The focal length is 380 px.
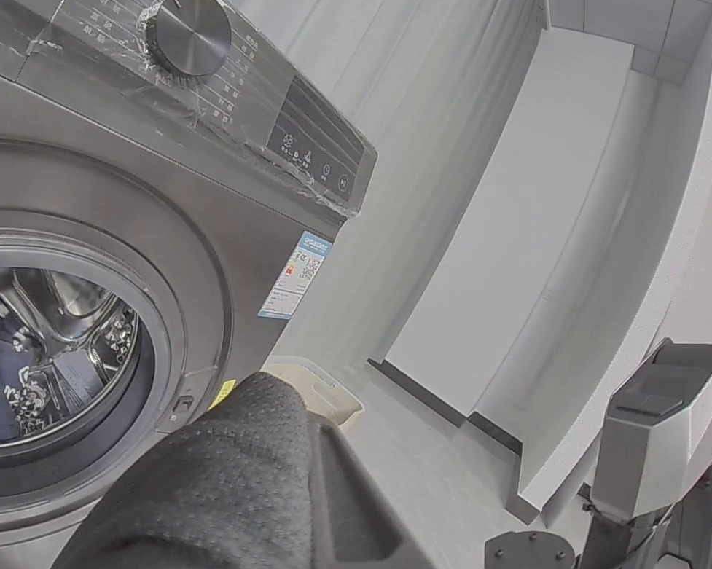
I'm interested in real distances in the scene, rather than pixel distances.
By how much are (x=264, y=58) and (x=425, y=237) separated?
6.627 feet

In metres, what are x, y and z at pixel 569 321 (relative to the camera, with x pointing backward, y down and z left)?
(-2.459, 0.284, -1.444)

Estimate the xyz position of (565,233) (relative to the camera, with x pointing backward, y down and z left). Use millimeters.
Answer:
(-2391, -296, -1401)

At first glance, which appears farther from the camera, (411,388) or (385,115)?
(411,388)

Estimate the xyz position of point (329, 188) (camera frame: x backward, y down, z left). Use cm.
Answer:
(-38.8, -10.1, 2.7)

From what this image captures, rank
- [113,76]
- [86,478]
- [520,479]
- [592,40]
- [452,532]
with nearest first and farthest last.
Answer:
1. [113,76]
2. [86,478]
3. [452,532]
4. [520,479]
5. [592,40]

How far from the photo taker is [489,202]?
255.5 centimetres

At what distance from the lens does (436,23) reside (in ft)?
4.268

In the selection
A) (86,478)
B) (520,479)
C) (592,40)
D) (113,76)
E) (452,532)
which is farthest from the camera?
(592,40)

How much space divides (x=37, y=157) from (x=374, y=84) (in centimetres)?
122.3

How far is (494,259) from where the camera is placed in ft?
8.284

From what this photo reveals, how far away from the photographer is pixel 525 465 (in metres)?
1.925

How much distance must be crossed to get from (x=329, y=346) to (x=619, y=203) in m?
2.182

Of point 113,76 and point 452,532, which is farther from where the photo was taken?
point 452,532

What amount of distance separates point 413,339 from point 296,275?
90.71 inches

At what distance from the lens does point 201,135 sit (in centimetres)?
24.4

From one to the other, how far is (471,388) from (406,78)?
1.980 meters

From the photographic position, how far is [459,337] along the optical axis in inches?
100.86

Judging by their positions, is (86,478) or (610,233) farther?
(610,233)

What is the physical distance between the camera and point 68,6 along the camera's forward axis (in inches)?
5.03

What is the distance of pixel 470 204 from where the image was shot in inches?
102.32

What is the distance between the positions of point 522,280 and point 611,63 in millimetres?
1761

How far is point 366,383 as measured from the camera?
2.356 metres
